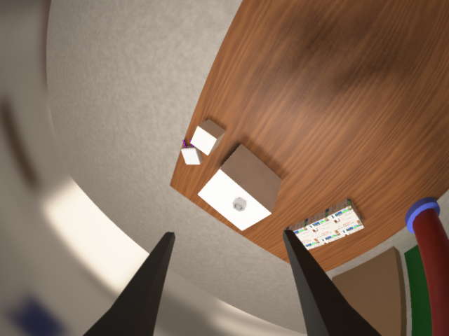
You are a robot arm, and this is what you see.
To face the block at x=208, y=136 head-on, the hand should translate 1.3 inches to the left and 0.5 inches up.
The left-right offset of the box at x=328, y=225 with respect to the end effector is 8.0 inches to the right.
Counting only the direction the gripper points, the nut is ahead of the jaw tips by 6.2 inches.
Horizontally, the plug is offset from the gripper to the left.
The three-part move needed to put the fingertips on pixel x=342, y=123 is 7.0 inches to the right, 2.1 inches up and 6.6 inches forward.
The left/right displacement of the nut relative to the tool tip is 0.7 inches to the right.
